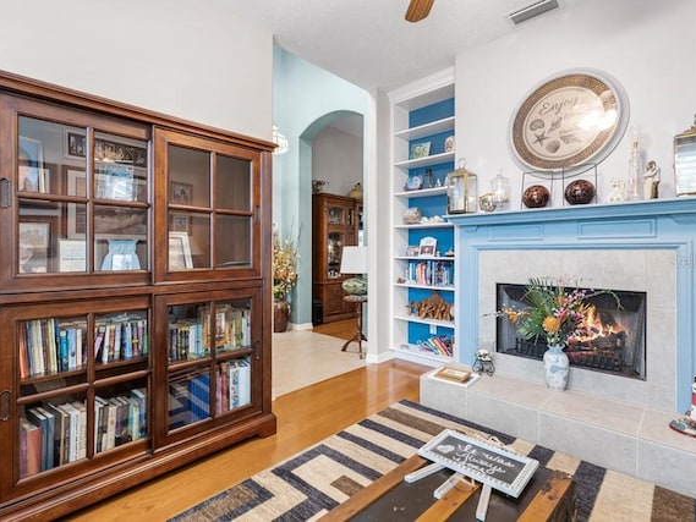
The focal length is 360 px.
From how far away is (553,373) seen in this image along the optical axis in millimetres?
2680

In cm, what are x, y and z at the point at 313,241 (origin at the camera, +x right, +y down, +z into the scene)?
(-61, -35, 645)

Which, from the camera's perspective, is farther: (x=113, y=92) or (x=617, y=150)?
(x=617, y=150)

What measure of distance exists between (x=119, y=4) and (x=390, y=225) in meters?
3.10

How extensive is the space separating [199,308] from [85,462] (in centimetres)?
92

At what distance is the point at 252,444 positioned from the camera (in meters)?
2.41

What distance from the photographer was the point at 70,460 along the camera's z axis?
1794mm

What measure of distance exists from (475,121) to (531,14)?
0.87 meters

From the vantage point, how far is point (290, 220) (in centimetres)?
616

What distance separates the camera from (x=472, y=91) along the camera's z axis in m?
3.37

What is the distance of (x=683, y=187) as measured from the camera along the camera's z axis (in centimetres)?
225

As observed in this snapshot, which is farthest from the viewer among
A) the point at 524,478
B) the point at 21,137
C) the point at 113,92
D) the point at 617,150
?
the point at 617,150

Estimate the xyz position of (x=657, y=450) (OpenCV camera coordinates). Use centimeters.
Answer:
(168, 103, 196)

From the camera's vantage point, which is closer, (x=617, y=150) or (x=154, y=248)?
(x=154, y=248)

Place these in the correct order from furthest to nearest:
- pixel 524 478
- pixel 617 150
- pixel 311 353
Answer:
pixel 311 353, pixel 617 150, pixel 524 478

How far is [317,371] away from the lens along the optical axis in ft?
12.7

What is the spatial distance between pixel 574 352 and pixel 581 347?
64mm

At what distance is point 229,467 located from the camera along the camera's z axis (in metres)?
2.16

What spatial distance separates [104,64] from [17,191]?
853 millimetres

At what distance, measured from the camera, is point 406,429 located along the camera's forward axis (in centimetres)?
257

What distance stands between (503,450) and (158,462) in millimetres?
1798

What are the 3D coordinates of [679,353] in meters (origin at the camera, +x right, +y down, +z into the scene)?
(2.13, 0.60, 2.32)
